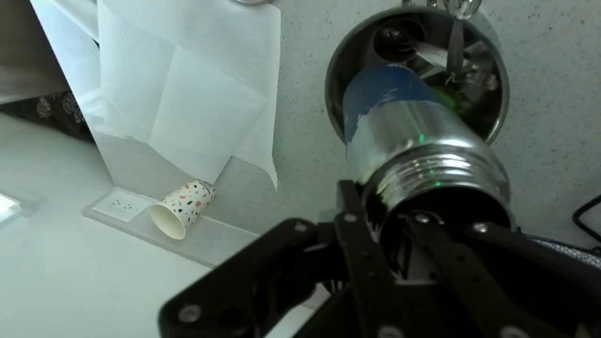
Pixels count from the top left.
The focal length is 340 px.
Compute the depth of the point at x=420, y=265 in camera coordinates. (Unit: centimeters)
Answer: Roughly 11.7 cm.
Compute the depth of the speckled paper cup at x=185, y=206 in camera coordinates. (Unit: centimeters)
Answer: Roughly 64.6 cm.
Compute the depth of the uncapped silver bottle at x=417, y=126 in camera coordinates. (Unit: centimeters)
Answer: Roughly 16.2 cm.
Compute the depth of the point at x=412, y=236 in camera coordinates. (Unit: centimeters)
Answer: Roughly 12.4 cm.
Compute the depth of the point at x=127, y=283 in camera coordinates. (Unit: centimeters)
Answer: Roughly 66.6 cm.
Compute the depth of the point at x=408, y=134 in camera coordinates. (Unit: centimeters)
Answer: Roughly 15.8 cm.
